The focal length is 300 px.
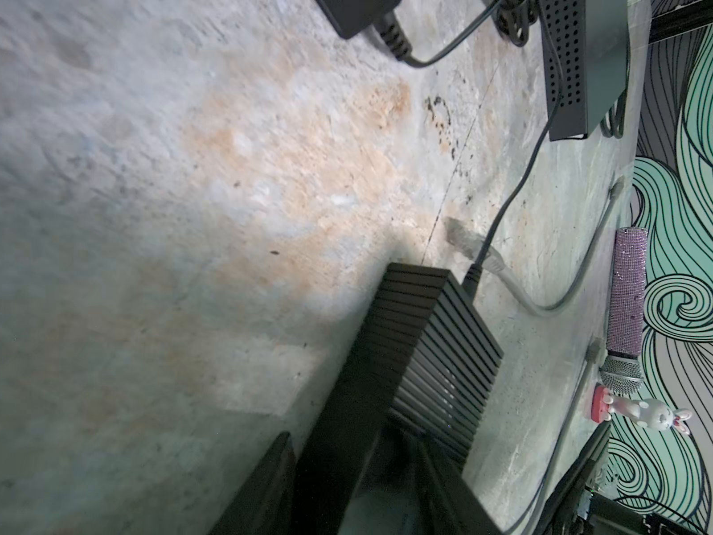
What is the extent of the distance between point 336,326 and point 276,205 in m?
0.044

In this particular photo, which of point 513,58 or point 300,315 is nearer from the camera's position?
point 300,315

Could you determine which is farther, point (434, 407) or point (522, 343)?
point (522, 343)

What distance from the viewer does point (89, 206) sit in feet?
0.199

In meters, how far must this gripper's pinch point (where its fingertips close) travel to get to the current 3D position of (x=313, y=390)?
0.021

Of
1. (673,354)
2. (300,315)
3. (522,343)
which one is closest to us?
(300,315)

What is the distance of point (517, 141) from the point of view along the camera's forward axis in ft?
0.668

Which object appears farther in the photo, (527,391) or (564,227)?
(564,227)

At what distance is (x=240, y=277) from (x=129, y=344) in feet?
0.093

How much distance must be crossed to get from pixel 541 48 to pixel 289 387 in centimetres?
27.1

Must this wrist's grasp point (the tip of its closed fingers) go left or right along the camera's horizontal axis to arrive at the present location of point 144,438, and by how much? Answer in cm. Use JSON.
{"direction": "left", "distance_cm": 4.8}

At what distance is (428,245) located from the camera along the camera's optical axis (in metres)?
0.142

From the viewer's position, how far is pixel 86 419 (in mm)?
62

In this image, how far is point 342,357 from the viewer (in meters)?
0.109

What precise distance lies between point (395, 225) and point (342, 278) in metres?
0.034

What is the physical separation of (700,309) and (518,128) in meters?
0.645

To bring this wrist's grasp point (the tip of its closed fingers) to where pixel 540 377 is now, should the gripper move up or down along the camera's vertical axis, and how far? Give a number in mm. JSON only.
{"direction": "down", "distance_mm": 41}

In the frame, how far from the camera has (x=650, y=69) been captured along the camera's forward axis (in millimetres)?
625

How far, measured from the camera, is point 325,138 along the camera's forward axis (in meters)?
0.099

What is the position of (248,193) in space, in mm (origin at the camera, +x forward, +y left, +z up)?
(83, 30, 19)

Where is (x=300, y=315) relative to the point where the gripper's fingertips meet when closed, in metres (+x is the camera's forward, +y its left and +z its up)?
(0.003, 0.016, 0.039)

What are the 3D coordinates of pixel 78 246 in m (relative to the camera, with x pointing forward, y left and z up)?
(0.060, 0.056, 0.004)

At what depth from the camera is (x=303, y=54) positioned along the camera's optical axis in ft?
0.301

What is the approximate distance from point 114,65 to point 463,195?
0.144 m

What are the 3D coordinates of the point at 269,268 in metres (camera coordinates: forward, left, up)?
(0.088, 0.026, 0.000)

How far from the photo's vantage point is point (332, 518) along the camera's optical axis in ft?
0.259

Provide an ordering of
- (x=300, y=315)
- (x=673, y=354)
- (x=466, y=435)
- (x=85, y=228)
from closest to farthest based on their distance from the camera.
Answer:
(x=85, y=228) → (x=300, y=315) → (x=466, y=435) → (x=673, y=354)
